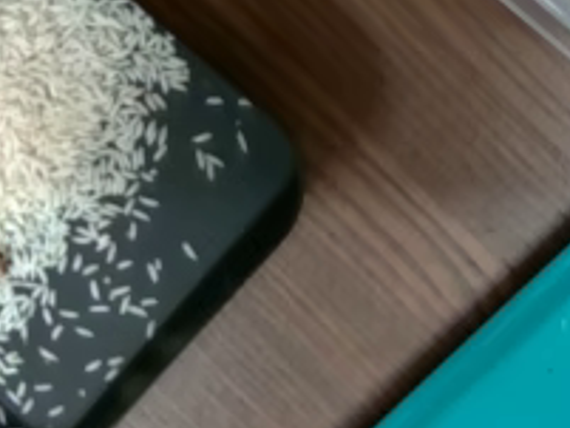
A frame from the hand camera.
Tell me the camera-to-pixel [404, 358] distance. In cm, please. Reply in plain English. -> Somewhere near 31.9 cm.
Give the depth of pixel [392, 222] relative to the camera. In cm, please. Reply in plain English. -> I'd say 31.0 cm.
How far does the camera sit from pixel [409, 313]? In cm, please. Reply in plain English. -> That's 31.5 cm.
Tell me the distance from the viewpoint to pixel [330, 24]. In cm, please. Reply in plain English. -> 30.0 cm from the camera.
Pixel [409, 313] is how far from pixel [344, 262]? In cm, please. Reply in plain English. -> It comes to 2.9 cm.
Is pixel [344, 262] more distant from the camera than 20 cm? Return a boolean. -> true
